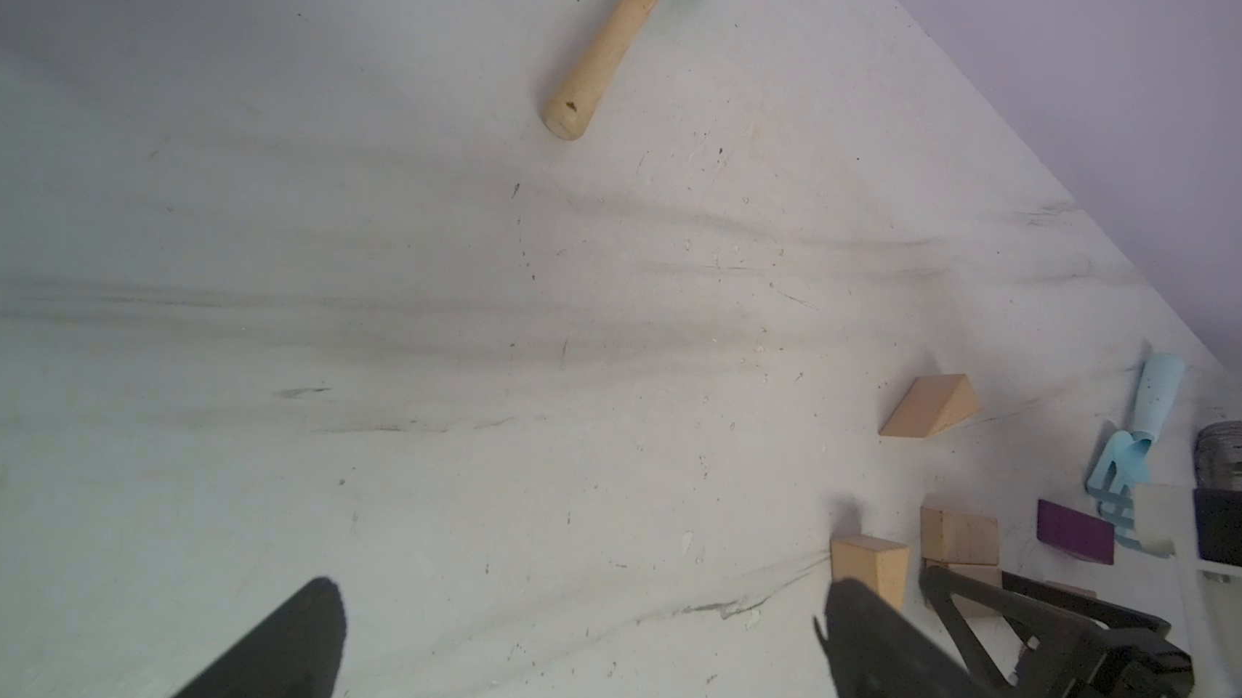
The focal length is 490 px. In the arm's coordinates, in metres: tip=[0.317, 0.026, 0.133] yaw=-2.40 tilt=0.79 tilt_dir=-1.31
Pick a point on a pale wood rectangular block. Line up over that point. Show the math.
Pale wood rectangular block: pixel (957, 537)
Going straight down, the gripper lands at: (468, 522)
Offset right in the picture ≈ 0.302 m
Offset up in the picture ≈ -0.027 m
Picture right, in the arm's axes = (cos(yaw), sin(yaw)) = (cos(-2.40), sin(-2.40)) = (-0.737, -0.675)
Picture up, in the arm's axes = (-sin(yaw), cos(yaw)) = (0.675, -0.737)
Move = offset right * picture right + offset up * picture up = 0.302 * (-0.737, -0.675) + (-0.027) * (0.675, -0.737) = (-0.241, -0.184) m
Goal = tip + move = (0.317, 0.026) + (-0.241, -0.184) = (0.076, -0.158) m
Length of the move = sqrt((-0.241)^2 + (-0.184)^2) = 0.303 m
Lined up already (within 0.02 m)? 0.303 >= 0.02, so no
